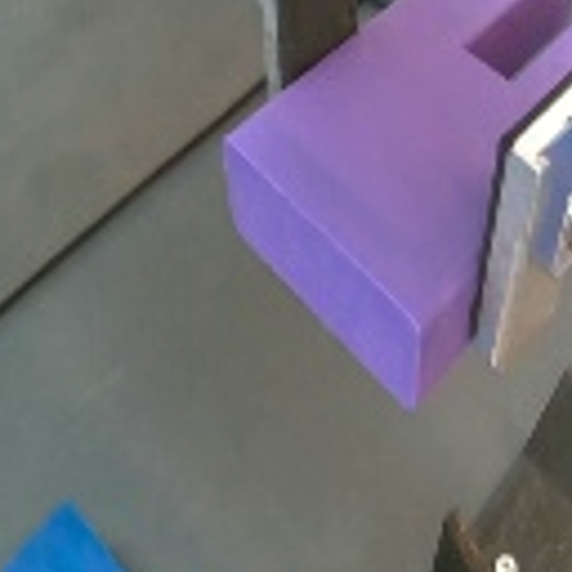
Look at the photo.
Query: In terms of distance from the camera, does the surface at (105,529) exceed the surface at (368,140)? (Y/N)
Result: Y.
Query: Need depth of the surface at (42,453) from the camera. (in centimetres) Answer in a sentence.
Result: In this image, the depth of the surface at (42,453) is roughly 36.9 cm.
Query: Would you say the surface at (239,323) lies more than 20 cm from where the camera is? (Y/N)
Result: Y.
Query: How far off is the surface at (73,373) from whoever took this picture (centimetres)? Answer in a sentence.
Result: Measured from the camera, the surface at (73,373) is 39.0 cm away.
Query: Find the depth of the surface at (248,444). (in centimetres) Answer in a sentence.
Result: The depth of the surface at (248,444) is 36.3 cm.
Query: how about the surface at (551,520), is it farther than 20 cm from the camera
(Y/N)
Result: Y.
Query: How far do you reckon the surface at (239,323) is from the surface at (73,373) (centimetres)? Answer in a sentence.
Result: The Euclidean distance from the surface at (239,323) to the surface at (73,373) measures 9.1 cm.
